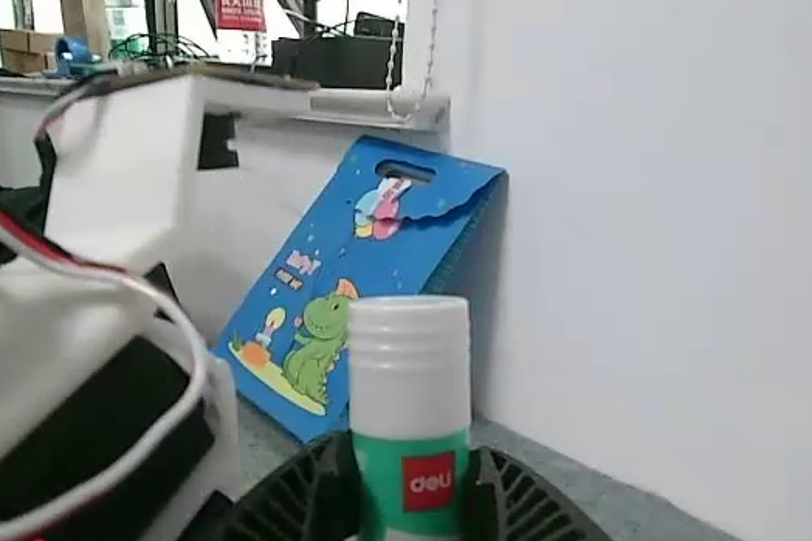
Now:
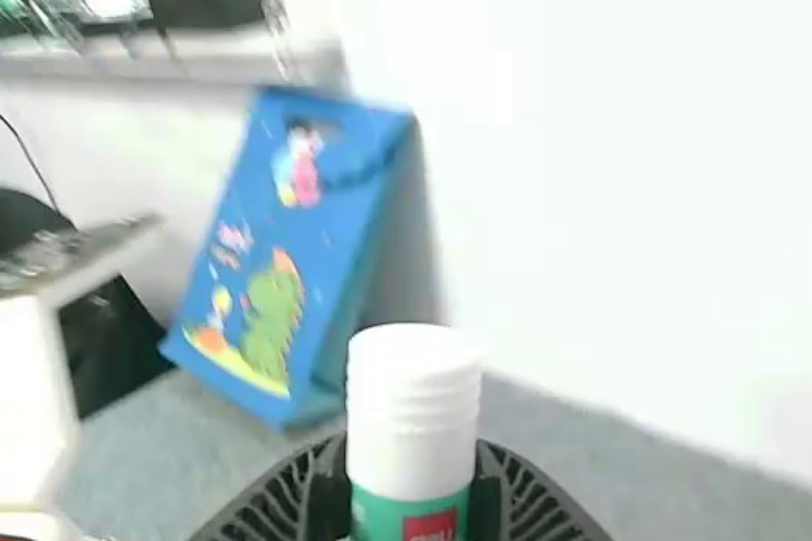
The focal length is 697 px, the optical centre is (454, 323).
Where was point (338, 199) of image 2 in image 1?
[415, 234]
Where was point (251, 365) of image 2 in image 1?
[291, 381]
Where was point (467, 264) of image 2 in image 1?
[527, 322]
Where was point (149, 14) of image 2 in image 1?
[268, 62]
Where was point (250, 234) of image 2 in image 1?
[317, 259]
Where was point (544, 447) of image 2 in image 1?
hidden
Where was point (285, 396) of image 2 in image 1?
[320, 415]
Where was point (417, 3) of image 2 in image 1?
[530, 65]
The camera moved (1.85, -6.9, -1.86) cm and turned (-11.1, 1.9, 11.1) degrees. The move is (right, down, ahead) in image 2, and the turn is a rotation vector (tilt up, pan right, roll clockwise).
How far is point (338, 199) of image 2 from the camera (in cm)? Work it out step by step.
In image 1: (415, 234)
Lens distortion: small
With the camera's turn undone = (415, 234) rotated by (11.1, -1.9, -11.1) degrees = (359, 104)
Disparity in y = 104 - 199 = -95 px
Pixels from centre = 104 - 323 = -219 px
Depth = (focal length * move down - pixels from centre * move ahead) / disparity = (697 * (-6.9) - (-219) * (-1.86)) / (-95) = (-4809.3 - 407.34) / (-95) = -5216.64 / (-95) = 54.9 cm
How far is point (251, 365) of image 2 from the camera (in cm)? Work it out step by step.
In image 1: (291, 381)
Lens distortion: small
With the camera's turn undone = (291, 381) rotated by (11.1, -1.9, -11.1) degrees = (268, 279)
Disparity in y = 279 - 365 = -86 px
Pixels from centre = 279 - 323 = -44 px
Depth = (focal length * move down - pixels from centre * move ahead) / disparity = (697 * (-6.9) - (-44) * (-1.86)) / (-86) = (-4809.3 - 81.84) / (-86) = -4891.14 / (-86) = 56.9 cm
